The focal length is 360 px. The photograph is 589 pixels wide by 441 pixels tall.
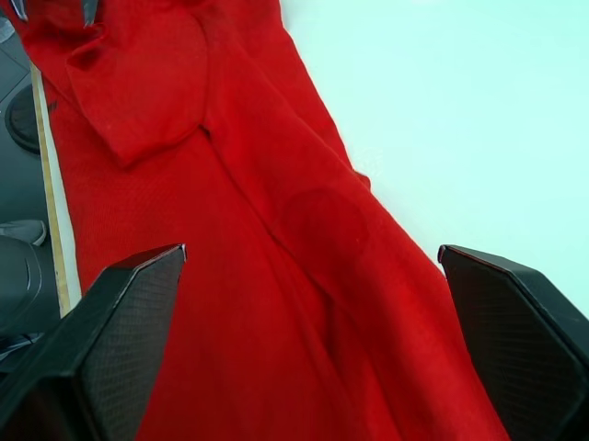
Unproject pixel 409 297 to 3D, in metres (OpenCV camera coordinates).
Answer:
(0.044, 0.030, 0.138)

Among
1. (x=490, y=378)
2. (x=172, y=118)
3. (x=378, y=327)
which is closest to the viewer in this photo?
(x=490, y=378)

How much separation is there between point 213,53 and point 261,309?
0.159m

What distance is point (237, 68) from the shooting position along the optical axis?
0.209 m

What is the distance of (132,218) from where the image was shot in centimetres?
16.4

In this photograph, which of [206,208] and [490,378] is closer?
[490,378]

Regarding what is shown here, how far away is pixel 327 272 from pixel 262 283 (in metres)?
0.028

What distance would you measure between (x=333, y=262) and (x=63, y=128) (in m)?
0.154

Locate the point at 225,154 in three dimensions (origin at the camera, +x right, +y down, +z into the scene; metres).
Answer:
(-0.035, -0.033, 0.186)

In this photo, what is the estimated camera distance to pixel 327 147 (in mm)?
176

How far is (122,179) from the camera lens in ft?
0.568

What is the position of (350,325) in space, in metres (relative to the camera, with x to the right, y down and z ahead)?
(0.023, 0.044, 0.146)

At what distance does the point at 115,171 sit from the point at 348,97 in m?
0.139

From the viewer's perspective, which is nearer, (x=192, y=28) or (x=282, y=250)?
(x=282, y=250)

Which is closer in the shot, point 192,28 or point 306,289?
point 306,289

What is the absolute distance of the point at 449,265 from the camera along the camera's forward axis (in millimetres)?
99

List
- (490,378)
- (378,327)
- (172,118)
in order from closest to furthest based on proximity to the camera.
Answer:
1. (490,378)
2. (378,327)
3. (172,118)

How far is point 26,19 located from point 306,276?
0.218m

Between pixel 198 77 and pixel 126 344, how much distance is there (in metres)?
0.177

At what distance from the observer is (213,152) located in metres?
0.191

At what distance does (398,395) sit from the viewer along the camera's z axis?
0.129 metres

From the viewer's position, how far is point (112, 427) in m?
0.062

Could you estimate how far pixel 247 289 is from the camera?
15.2cm
